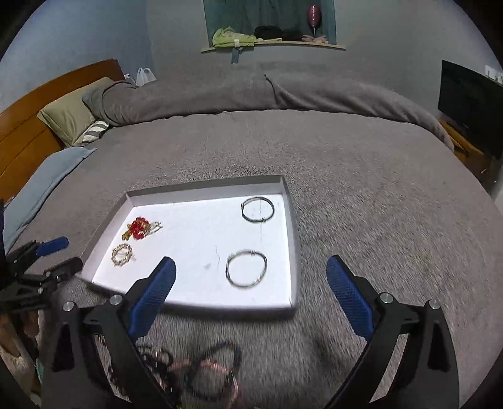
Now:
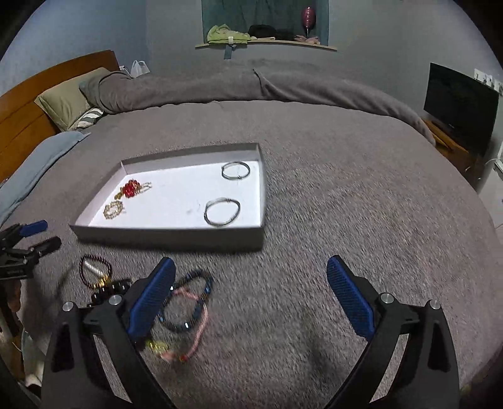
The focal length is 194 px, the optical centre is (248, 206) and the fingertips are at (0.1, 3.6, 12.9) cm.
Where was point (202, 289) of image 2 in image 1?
[230, 361]
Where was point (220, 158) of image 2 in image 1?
[238, 191]
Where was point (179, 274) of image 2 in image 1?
[204, 344]
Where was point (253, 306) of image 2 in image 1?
[285, 380]
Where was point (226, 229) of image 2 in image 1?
[256, 307]
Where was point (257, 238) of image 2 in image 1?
[289, 311]
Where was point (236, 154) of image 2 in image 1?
[257, 187]
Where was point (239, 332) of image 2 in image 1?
[270, 402]
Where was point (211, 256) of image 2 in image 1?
[238, 325]
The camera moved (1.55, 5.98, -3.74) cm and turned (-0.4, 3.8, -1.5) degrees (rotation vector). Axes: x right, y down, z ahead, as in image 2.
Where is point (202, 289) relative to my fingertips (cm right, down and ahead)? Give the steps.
Match in image 1: (230, 361)
Lens distortion: too large to triangulate
Estimated depth ≈ 17.0 cm
Right of the camera ≈ -4.5 cm
Down from the camera ≈ 7.8 cm
From the fingertips = (right, down, depth) - fingertips = (-4.5, 7.8, 17.0) - (0.1, 3.6, 12.9) = (-4.6, 4.2, 4.1) cm
Would the fingertips close on that exact spot? no
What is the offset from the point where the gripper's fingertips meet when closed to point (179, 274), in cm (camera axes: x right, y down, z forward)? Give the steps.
Match in image 1: (204, 344)
Lens distortion: too large to triangulate
Estimated depth ≈ 18.3 cm
Right of the camera ≈ -7.2 cm
Down from the camera ≈ 7.0 cm
From the fingertips = (right, down, depth) - fingertips = (-7.2, 7.0, 18.3) - (0.1, 3.6, 12.9) = (-7.3, 3.4, 5.4) cm
Would the fingertips close on that exact spot? no
